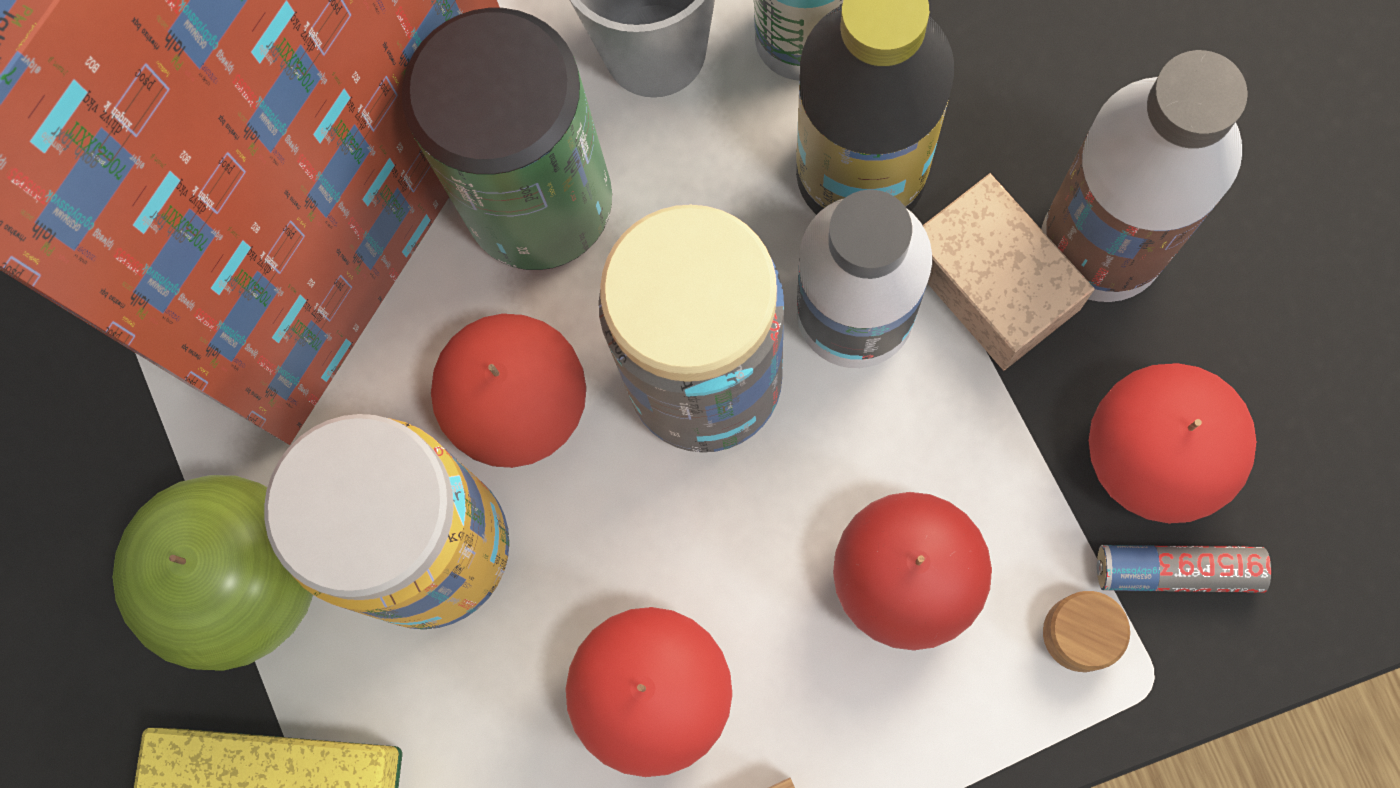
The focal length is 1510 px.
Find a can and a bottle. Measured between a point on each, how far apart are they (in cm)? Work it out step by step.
Can: at (510, 136), depth ≈ 54.5 cm
Bottle: at (861, 278), depth ≈ 55.7 cm
Offset across the image ≈ 13.8 cm
Depth offset = 55.7 - 54.5 = 1.2 cm
Straight-line distance = √(offset across the image² + depth offset²) = √(13.8² + 1.2²) = 13.9 cm
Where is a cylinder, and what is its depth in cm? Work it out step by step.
Position in the image: (1086, 631)
Edges: (1043, 631), (1129, 631)
Apparent size = 1129 - 1043 = 86 px
Real size ≈ 3.3 cm
Depth = focal length · real size / apparent size = 1510 · 3.3 / 86 = 57.9 cm
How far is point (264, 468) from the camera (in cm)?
64.7
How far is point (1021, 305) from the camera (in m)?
0.614
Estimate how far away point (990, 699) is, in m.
0.610
